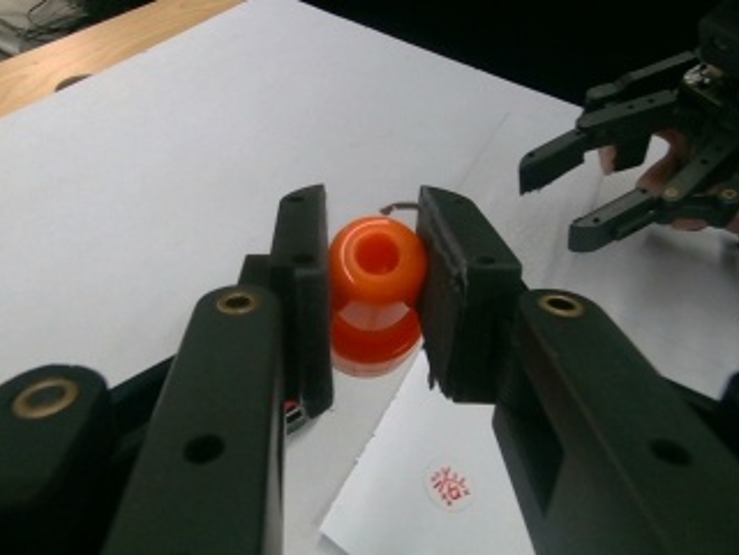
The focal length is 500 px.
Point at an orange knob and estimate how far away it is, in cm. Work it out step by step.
Location: (375, 248)
Edge pixels: (377, 218), (377, 373)
Span in pixels = 373 - 218 = 155 px
Physical span ≈ 3.3 cm
Depth = focal length · physical span / span in pixels = 500 · 3.3 / 155 = 10.6 cm
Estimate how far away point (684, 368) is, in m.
0.286
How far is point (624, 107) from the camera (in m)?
0.274
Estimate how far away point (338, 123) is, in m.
0.398
